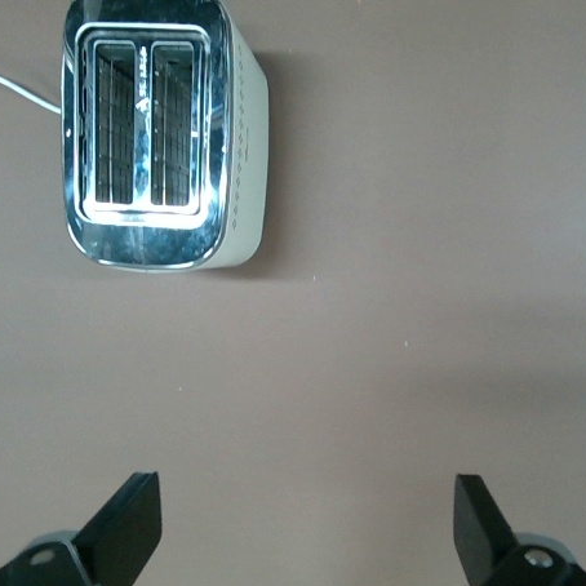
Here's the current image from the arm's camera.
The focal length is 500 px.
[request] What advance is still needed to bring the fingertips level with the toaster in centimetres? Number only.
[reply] 32.8
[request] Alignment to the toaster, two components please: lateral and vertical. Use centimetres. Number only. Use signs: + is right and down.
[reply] -15.2, -24.8
